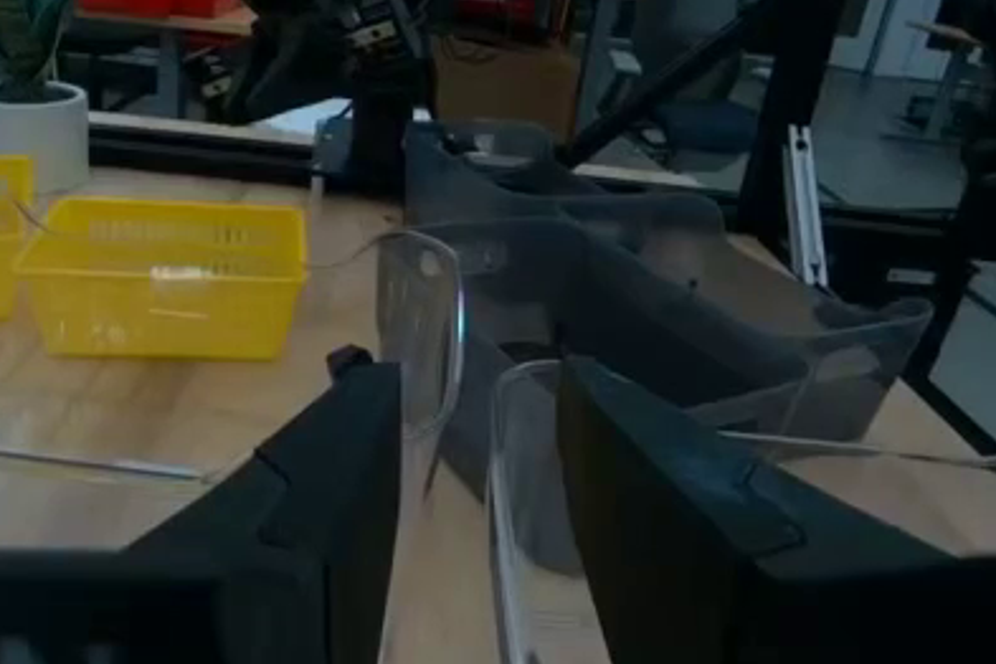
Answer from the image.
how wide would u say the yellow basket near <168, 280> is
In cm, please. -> Just about 9.2 cm.
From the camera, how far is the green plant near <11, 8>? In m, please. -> Depth: 0.625 m.
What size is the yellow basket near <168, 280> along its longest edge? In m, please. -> It's about 0.145 m long.
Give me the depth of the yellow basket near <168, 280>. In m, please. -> It's 0.431 m away.
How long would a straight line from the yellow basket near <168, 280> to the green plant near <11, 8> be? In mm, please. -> 334 mm
